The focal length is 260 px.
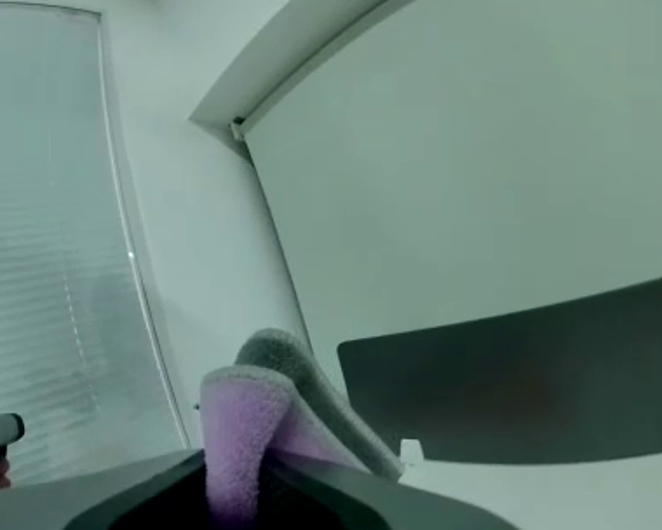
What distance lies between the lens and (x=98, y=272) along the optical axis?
16.03 inches

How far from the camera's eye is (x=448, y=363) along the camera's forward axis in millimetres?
401

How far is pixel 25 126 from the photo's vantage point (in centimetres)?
34.2

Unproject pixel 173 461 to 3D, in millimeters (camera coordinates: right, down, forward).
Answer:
(-49, 66, 61)

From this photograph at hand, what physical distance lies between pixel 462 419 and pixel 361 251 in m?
0.435

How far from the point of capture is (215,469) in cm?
6.6

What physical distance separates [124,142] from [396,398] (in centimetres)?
85.2

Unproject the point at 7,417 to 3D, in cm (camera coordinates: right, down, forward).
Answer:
(-24.9, 11.2, 8.0)

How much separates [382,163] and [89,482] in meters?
0.726

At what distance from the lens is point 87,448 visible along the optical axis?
0.857 feet

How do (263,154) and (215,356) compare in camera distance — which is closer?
(215,356)

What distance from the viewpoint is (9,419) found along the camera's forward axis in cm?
8.1

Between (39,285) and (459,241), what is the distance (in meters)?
0.861

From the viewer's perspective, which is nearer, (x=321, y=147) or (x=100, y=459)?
(x=100, y=459)

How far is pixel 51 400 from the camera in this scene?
0.244m

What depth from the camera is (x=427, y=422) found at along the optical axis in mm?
412
